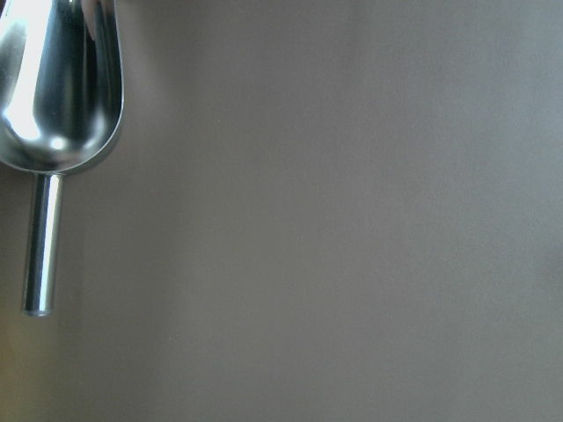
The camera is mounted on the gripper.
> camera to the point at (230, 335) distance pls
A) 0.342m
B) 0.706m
A
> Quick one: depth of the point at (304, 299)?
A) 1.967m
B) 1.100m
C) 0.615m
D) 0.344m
D
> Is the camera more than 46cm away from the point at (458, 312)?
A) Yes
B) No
B
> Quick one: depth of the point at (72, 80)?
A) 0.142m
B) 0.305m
B
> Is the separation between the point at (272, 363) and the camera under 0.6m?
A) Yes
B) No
A
